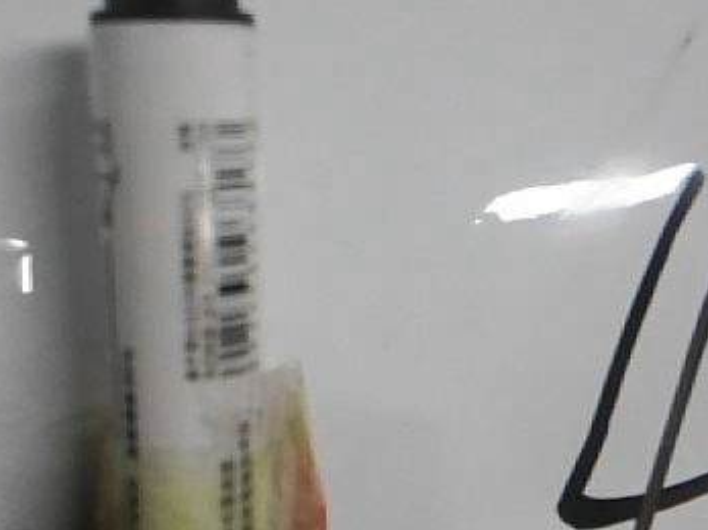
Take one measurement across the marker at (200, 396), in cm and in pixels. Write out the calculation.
Actual size ≈ 1.5 cm
Edges: (117, 400), (266, 393)
Size in pixels = √((266 - 117)² + (400 - 393)²) = 149 px
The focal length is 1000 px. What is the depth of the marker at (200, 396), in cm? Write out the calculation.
Distance = focal length × actual size / size in pixels = 1000 × 1.5 / 149 = 10.1 cm
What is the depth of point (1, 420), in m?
0.106
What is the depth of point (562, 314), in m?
0.135
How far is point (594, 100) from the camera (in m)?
0.129
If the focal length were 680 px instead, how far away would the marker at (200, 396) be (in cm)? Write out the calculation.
Distance = focal length × actual size / size in pixels = 680 × 1.5 / 149 = 6.8 cm
